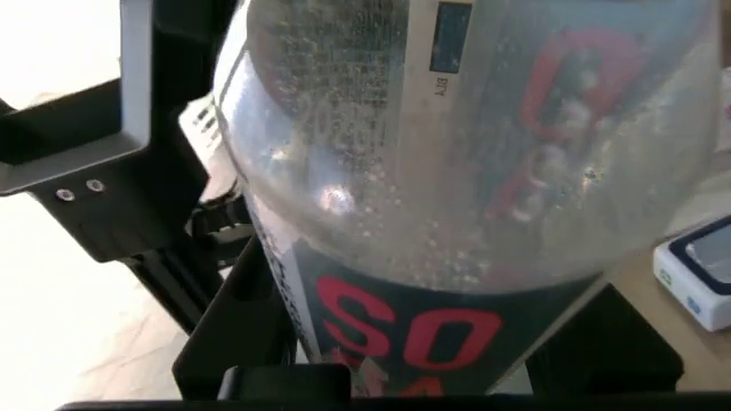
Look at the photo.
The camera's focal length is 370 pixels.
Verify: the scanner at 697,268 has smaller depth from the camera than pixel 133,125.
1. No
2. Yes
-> 1
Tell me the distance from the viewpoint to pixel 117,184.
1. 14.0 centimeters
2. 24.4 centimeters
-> 2
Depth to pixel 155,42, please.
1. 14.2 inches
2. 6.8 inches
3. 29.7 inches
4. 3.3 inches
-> 2
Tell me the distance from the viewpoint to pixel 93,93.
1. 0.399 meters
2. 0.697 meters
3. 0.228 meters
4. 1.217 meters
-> 3
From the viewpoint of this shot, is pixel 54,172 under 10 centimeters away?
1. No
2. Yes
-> 1
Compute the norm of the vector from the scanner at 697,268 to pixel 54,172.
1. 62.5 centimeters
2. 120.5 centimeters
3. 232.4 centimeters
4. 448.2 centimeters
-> 1
